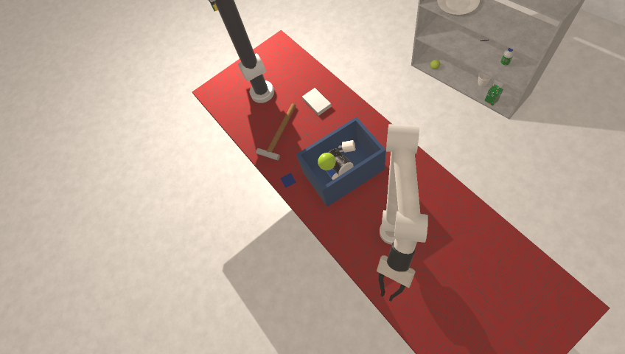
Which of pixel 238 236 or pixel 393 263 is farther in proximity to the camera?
pixel 238 236

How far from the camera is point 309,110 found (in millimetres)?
1845

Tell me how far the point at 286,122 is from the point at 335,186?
1.588 feet

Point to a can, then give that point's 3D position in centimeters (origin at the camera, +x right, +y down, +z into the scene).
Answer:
(340, 162), at (11.5, -5.8, 153.7)

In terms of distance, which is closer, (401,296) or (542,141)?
(401,296)

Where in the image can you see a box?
[316,101]

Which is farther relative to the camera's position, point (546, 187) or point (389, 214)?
point (546, 187)

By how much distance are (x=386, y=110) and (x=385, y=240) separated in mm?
1569

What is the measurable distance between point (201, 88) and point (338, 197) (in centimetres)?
98.4

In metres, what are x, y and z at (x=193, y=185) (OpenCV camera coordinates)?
(-0.879, 0.063, 2.806)

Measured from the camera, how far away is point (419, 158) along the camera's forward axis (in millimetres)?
1647

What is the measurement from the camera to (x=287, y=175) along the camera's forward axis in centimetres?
170.4

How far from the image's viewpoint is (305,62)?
78.16 inches

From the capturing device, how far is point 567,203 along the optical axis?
7.695 feet

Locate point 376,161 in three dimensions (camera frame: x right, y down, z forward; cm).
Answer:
(26.1, -6.1, 153.9)

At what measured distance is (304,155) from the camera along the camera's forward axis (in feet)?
5.142

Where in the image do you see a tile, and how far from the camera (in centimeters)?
[287,180], 169.2 centimeters

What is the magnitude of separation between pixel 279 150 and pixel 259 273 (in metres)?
1.021

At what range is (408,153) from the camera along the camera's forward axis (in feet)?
3.263

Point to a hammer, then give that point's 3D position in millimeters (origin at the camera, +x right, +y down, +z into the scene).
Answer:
[277,136], at (-164, -188, 1778)

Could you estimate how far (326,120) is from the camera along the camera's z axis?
5.923 ft
